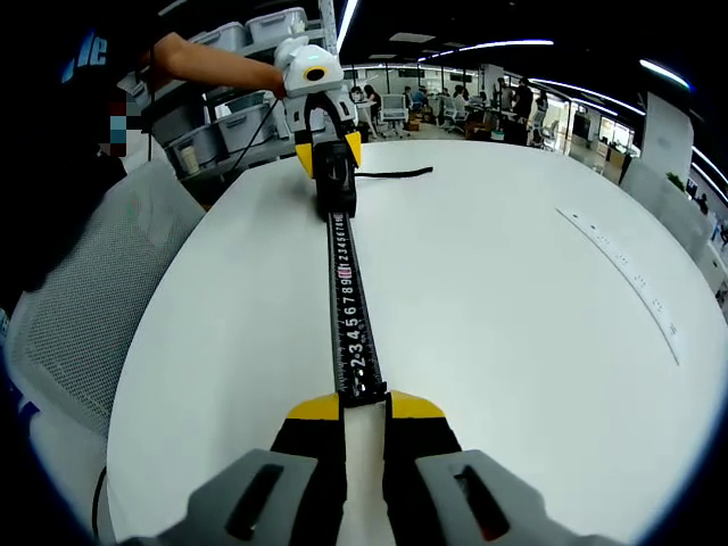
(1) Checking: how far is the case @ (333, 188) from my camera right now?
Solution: Approximately 24.7 centimetres
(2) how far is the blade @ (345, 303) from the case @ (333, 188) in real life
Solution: Approximately 14.3 centimetres
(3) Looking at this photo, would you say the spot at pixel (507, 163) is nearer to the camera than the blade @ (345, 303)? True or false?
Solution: False
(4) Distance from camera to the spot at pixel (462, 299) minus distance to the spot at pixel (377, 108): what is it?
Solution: Approximately -321.2 centimetres
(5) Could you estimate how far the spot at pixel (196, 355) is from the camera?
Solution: Approximately 15.2 centimetres
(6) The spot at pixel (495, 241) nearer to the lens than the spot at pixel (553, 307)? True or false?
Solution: False
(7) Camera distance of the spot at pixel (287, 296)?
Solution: Approximately 19.2 centimetres
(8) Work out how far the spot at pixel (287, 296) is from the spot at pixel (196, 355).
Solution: Approximately 9.5 centimetres
